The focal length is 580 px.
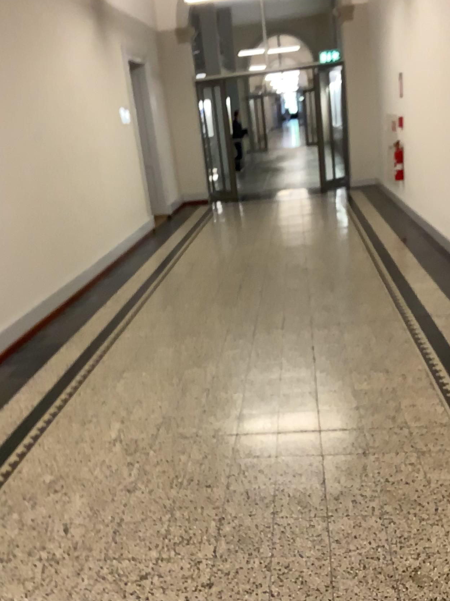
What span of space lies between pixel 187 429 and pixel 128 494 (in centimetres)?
53

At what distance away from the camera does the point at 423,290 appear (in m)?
4.45

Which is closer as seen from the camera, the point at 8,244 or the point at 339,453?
the point at 339,453

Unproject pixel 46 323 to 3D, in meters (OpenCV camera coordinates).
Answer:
(-1.45, 0.18, 4.78)

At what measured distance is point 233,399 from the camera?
3160 mm

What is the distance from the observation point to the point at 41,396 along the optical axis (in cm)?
347

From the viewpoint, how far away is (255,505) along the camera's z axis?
230 cm

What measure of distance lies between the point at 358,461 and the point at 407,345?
130 centimetres

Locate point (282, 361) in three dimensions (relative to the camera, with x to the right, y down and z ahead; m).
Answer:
(0.35, 0.37, 3.55)

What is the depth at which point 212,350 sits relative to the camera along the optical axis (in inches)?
151

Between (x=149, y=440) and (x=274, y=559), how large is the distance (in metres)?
1.02

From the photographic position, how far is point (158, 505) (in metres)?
2.38

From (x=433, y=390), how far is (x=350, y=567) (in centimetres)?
130

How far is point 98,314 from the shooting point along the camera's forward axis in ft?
15.8

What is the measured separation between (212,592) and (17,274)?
10.4ft

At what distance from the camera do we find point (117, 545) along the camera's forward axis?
2.18 meters

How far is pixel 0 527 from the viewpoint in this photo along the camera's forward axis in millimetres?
2379

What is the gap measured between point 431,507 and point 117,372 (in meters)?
2.11

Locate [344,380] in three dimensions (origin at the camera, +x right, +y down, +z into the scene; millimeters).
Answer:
(661, 439, 3228)
